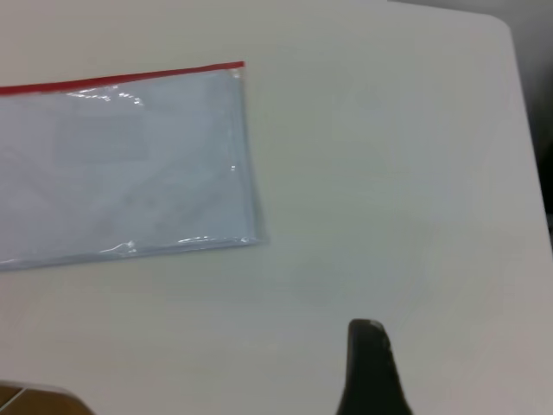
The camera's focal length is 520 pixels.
Which lies at a shorter distance from the camera: the point at [316, 221] or the point at [515, 23]?
The point at [316, 221] is nearer.
The point at [124, 307] and the point at [155, 93]: which is further from the camera?
Looks like the point at [155, 93].
If I'm looking through this camera, how far away is the point at [515, 66]?
It's about 634 mm away.
From the point at [515, 66], how far is the point at [155, 93]?
That's roughly 425 mm.
